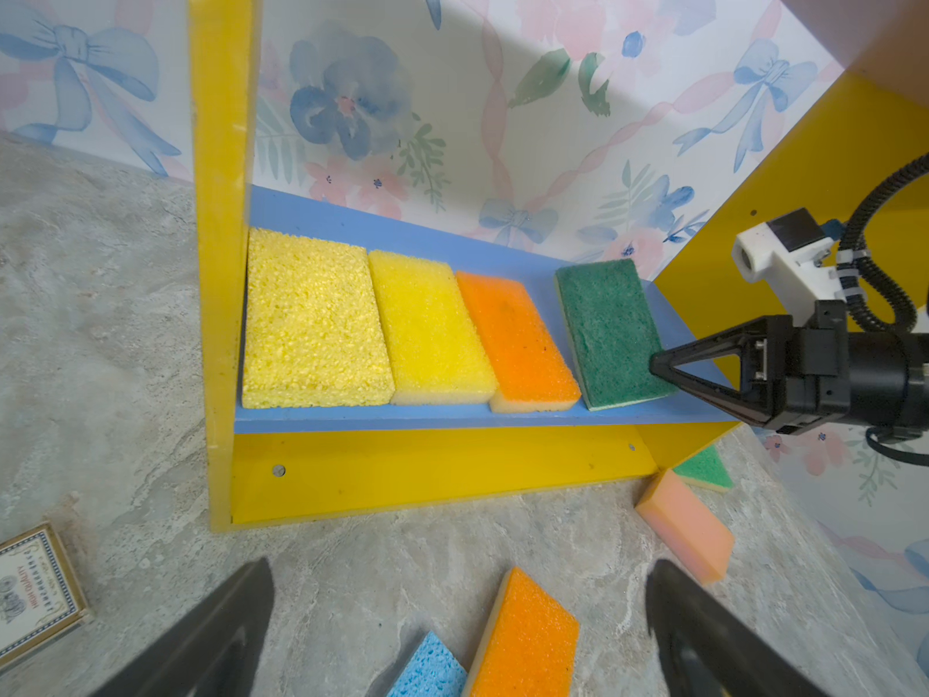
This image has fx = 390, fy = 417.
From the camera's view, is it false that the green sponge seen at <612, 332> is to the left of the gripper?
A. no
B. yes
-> B
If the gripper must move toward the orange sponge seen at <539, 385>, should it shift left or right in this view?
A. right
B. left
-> A
